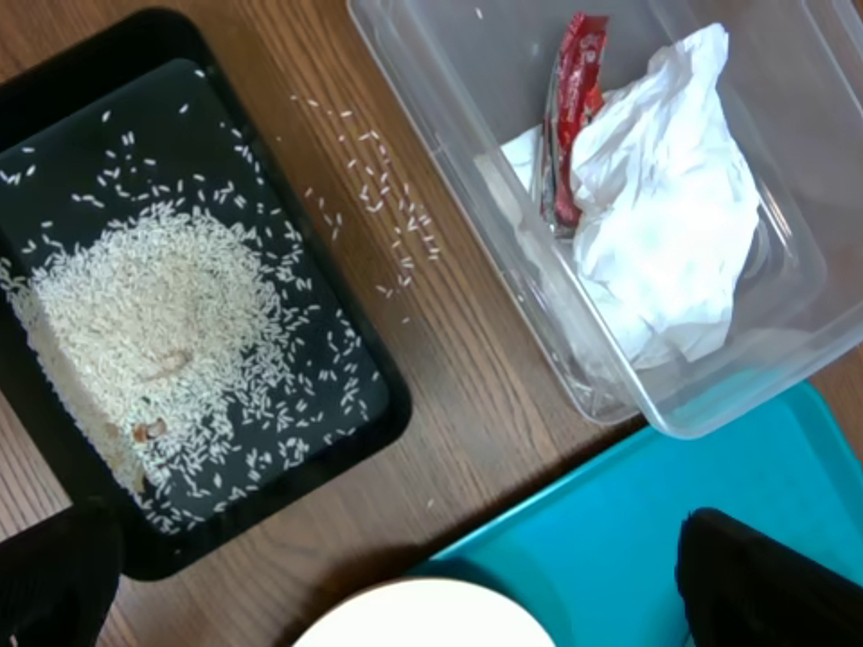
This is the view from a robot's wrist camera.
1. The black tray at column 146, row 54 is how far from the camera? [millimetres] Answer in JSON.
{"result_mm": 331}
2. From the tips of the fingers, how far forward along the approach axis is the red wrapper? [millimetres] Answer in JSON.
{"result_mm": 297}
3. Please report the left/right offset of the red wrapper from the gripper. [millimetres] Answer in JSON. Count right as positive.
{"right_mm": 100}
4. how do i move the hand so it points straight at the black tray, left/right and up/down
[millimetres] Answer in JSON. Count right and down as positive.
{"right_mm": -147, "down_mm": -65}
